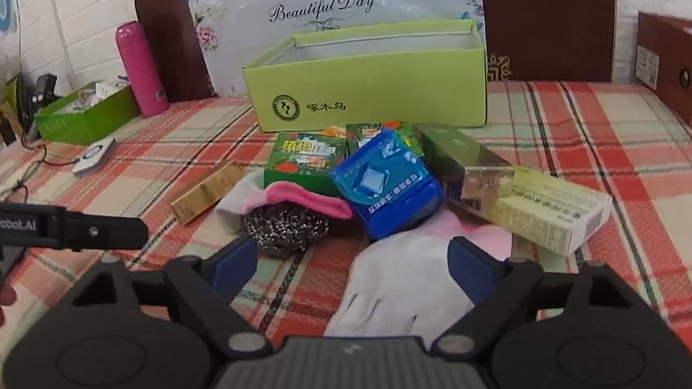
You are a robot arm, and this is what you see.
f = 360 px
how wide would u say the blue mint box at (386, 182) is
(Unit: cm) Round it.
5 centimetres.
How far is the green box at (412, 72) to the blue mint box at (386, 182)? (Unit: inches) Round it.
7 inches.
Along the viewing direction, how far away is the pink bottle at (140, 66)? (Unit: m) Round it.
0.59 metres.
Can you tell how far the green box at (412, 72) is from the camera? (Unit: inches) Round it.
14 inches.
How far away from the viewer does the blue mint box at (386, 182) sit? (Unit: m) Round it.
0.22 metres.
